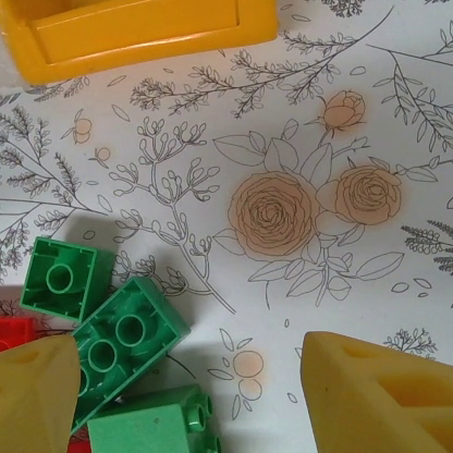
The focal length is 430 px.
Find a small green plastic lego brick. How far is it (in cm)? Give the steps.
Location: (136, 327)
Edges: (84, 324), (134, 380)
Span in pixels = √((134 - 84)² + (380 - 324)²) = 75 px
True span ≈ 3.1 cm
Depth = focal length × true span / span in pixels = 430 × 3.1 / 75 = 17.8 cm
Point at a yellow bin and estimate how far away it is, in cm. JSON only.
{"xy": [74, 12], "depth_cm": 18.5}
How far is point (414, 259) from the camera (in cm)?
17.2
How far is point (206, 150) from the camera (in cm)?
20.4
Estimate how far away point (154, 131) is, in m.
0.213
